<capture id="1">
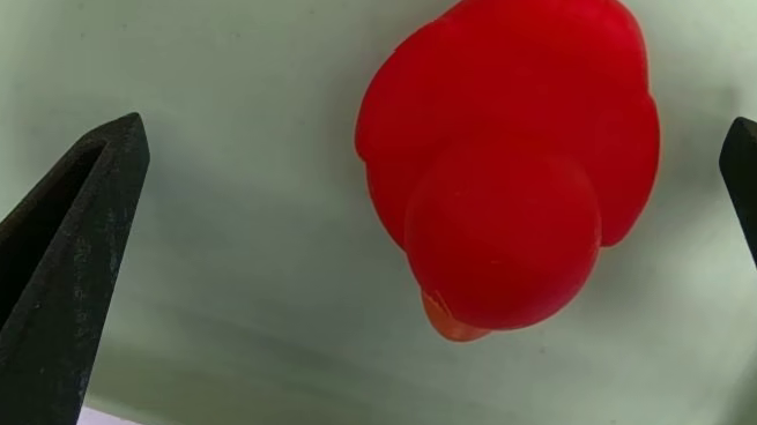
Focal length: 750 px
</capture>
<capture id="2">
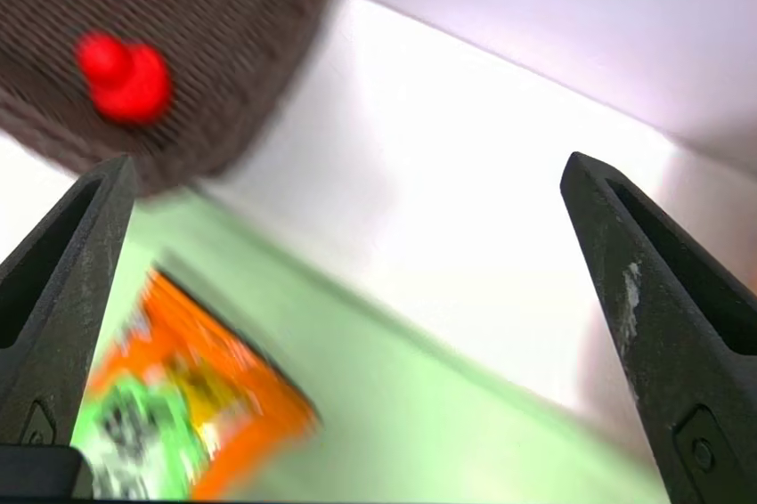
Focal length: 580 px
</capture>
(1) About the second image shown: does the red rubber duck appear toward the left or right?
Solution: left
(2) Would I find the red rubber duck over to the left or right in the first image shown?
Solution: right
